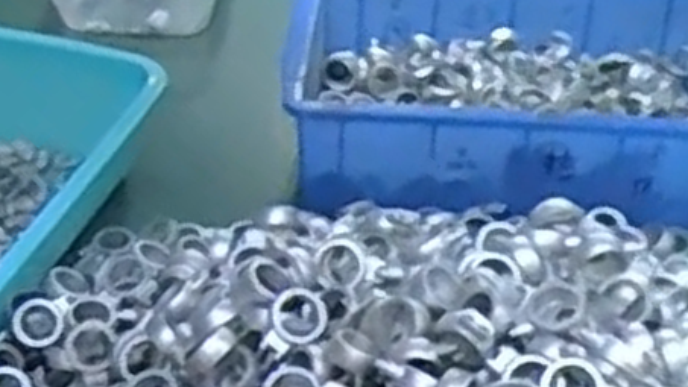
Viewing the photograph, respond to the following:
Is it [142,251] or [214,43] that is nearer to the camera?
[142,251]

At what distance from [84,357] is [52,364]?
0.03 metres

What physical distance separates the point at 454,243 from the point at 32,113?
429 millimetres

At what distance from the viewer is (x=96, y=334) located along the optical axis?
0.61m

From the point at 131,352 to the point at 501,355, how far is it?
20.3cm

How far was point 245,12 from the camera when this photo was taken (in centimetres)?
103.7

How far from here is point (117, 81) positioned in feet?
2.92

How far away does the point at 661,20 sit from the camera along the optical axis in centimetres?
85.1

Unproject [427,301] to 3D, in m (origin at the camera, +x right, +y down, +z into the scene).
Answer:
(0.038, 0.049, 0.530)

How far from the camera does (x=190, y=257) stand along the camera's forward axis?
64.4cm

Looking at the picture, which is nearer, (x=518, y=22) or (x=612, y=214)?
(x=612, y=214)

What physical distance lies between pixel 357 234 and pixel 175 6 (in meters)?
0.46

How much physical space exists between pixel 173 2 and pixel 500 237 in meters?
0.52

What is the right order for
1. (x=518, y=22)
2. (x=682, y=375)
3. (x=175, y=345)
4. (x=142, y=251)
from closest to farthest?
1. (x=682, y=375)
2. (x=175, y=345)
3. (x=142, y=251)
4. (x=518, y=22)

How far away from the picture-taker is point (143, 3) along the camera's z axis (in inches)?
40.80

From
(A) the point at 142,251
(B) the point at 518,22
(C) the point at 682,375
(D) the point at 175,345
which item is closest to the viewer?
(C) the point at 682,375

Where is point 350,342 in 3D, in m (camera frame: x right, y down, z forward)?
(0.003, 0.068, 0.536)

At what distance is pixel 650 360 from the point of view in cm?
52.5

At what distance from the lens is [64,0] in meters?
1.03

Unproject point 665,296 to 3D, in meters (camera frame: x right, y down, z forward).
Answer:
(0.155, 0.050, 0.570)

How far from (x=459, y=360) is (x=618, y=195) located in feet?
0.88

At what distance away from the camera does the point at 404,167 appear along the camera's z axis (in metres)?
0.78

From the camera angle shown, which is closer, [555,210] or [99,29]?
[555,210]
